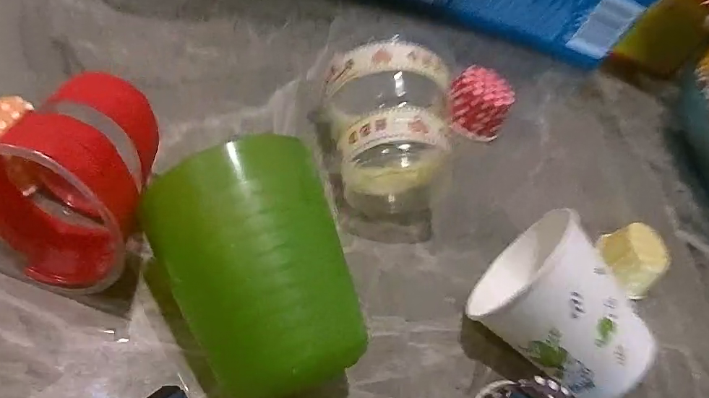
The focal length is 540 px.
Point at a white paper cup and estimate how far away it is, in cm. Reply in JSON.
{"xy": [549, 297], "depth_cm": 22.3}
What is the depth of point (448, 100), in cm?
26.6
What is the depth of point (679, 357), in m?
0.320
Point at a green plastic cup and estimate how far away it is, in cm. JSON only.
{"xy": [240, 225], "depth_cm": 17.8}
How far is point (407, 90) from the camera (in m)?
0.250
